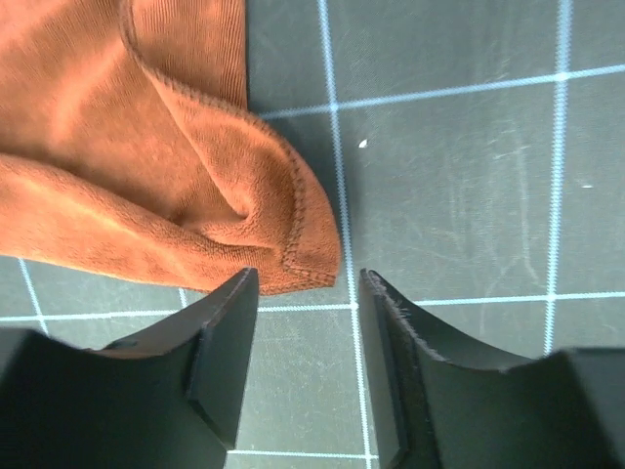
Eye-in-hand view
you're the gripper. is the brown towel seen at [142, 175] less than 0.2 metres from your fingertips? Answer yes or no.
yes
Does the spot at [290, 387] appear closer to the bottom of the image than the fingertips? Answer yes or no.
yes
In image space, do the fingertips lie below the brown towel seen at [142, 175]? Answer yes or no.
yes
